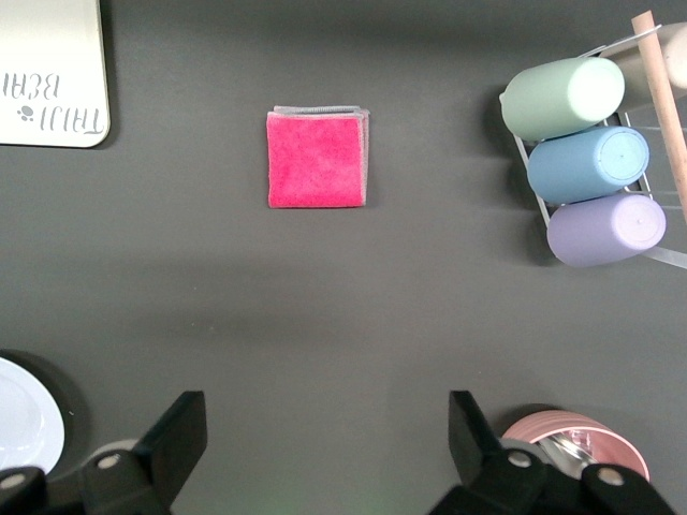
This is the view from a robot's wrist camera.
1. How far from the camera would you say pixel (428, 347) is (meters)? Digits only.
0.580
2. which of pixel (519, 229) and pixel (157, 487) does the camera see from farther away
pixel (519, 229)
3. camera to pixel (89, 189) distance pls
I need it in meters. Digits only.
0.536
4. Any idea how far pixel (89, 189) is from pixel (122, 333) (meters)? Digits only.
0.202
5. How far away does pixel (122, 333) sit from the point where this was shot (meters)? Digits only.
0.583
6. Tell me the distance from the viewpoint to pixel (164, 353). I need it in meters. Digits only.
0.589
